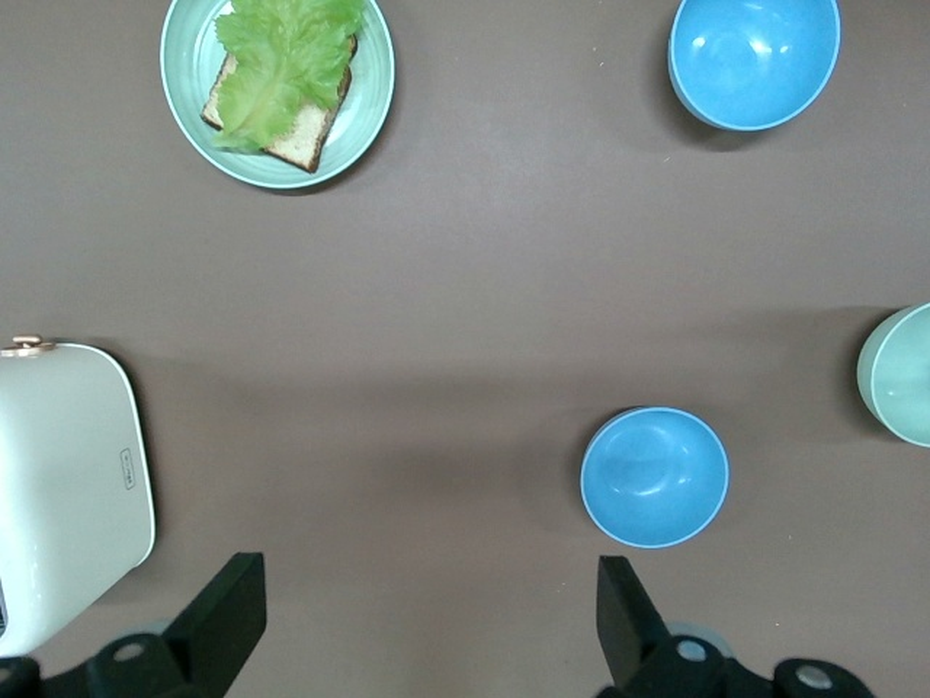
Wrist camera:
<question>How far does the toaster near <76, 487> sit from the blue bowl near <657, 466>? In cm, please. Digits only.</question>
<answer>51.1</answer>
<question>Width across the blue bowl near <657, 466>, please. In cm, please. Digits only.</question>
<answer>13.2</answer>
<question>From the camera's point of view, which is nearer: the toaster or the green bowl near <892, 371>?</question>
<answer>toaster</answer>
